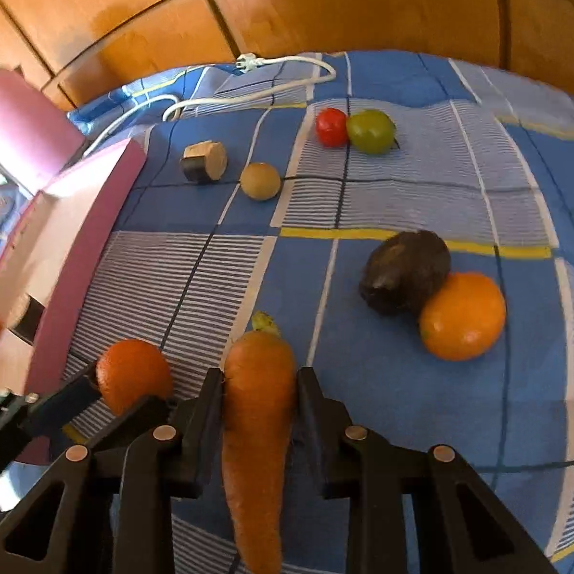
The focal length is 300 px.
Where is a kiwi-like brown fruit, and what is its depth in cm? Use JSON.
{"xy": [261, 181], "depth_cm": 17.7}
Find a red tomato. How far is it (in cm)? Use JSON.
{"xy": [332, 126], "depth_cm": 17.8}
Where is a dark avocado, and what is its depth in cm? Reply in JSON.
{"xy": [406, 272], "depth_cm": 10.1}
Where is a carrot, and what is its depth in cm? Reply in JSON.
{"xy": [257, 433], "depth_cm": 9.9}
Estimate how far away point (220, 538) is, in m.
0.095
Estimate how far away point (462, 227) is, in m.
0.132
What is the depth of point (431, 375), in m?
0.106
